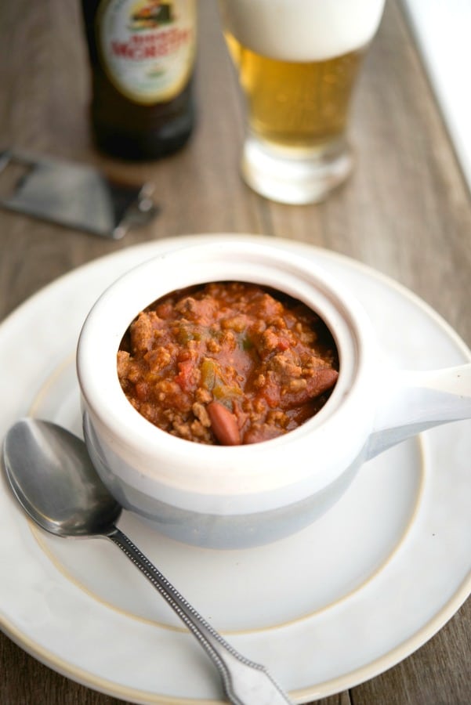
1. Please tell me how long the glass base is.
I'd say 6.4 centimeters.
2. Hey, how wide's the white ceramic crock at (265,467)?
Around 11.8 centimeters across.
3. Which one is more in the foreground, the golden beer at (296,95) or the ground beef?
Should be the ground beef.
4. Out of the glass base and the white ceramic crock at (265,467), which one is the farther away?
The more distant is the glass base.
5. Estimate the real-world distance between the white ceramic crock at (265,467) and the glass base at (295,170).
About 29.4 centimeters apart.
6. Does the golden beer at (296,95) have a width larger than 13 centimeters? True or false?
False.
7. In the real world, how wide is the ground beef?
About 8.8 centimeters.
